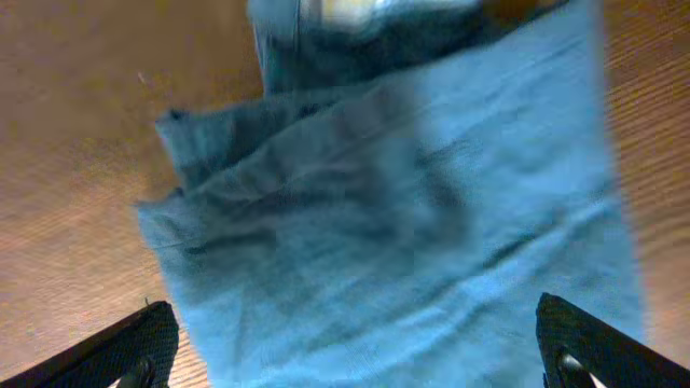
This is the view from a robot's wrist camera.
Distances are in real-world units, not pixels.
Operator: Judging from the image, how far is point (150, 152) from point (155, 106)?
Robot: 2 centimetres
Operator: Say the depth of point (150, 152).
A: 10 centimetres B: 14 centimetres
Robot: B
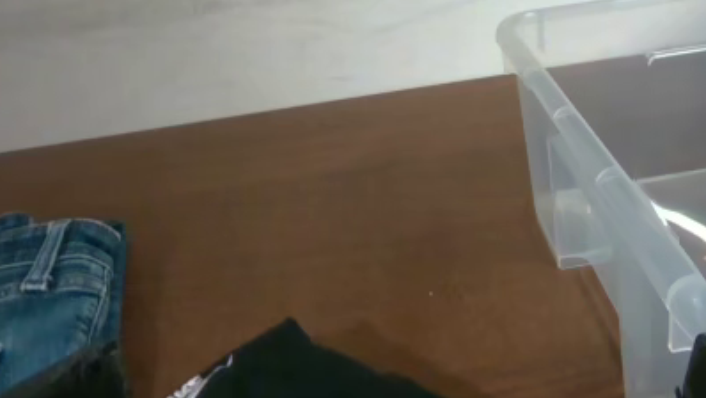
Operator: Judging from the image, how far is point (568, 20) from point (13, 267)?
A: 23 centimetres B: 37 centimetres
Robot: B
Operator: Say the depth of point (568, 20).
A: 32 centimetres B: 63 centimetres
Robot: A
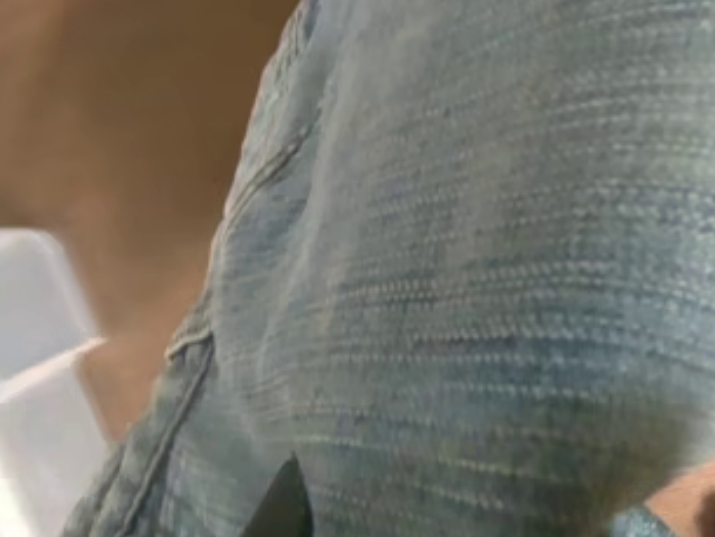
Operator: Judging from the image, how far is the denim @ (598, 205) from point (648, 116)?
Robot: 1 centimetre
Operator: Say the depth of the denim @ (598, 205).
A: 3 centimetres B: 2 centimetres C: 7 centimetres D: 1 centimetre
Robot: C
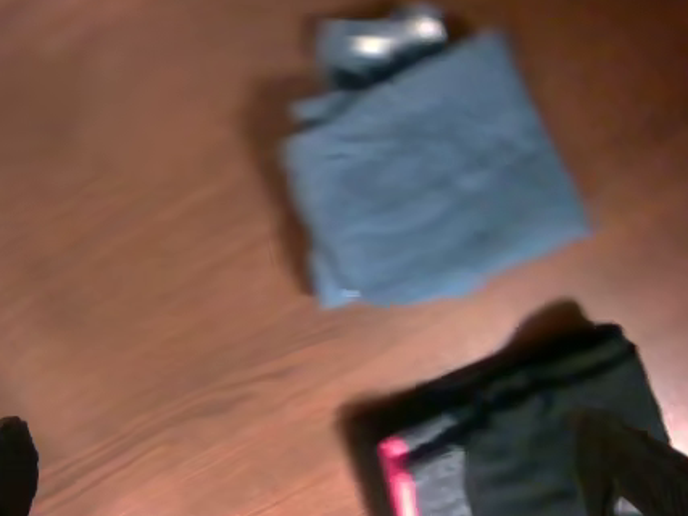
Operator: Judging from the image, how far is the folded blue cloth @ (440, 170) from point (82, 160)?
A: 24 centimetres B: 14 centimetres
Robot: A
Operator: Say the depth of point (194, 394).
A: 60 centimetres B: 35 centimetres
Robot: B
